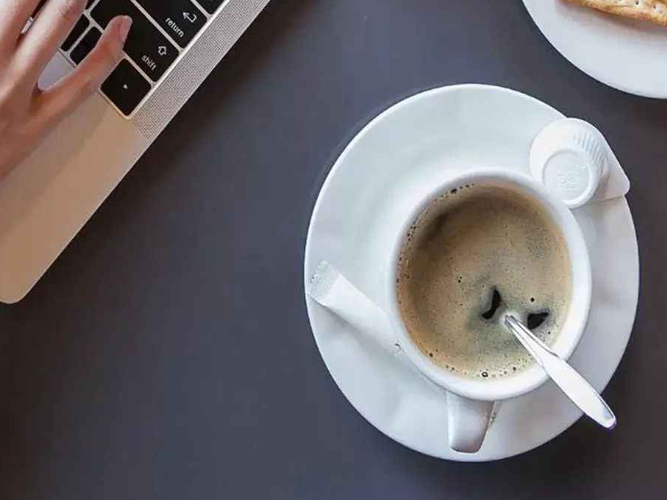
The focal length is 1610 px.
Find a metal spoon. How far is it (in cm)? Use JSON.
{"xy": [563, 374], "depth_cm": 63.1}
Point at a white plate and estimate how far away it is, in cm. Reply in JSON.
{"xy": [366, 247], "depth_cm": 69.6}
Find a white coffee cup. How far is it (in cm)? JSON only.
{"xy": [529, 379], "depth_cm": 64.0}
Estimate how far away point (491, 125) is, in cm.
69.2
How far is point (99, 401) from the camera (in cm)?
70.7
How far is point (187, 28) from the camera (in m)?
0.69
